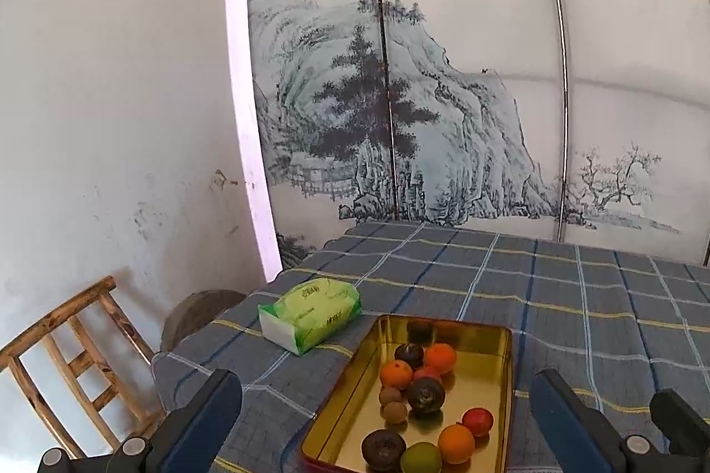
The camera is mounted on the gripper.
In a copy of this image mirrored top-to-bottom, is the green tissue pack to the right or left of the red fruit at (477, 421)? Left.
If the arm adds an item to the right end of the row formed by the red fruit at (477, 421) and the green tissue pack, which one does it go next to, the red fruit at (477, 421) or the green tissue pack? The red fruit.
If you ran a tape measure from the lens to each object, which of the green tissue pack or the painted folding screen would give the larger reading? The painted folding screen.
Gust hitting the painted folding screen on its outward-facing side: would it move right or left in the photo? Left.
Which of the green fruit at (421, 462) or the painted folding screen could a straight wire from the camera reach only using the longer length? The painted folding screen.
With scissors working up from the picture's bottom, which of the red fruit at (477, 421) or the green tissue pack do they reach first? The red fruit.
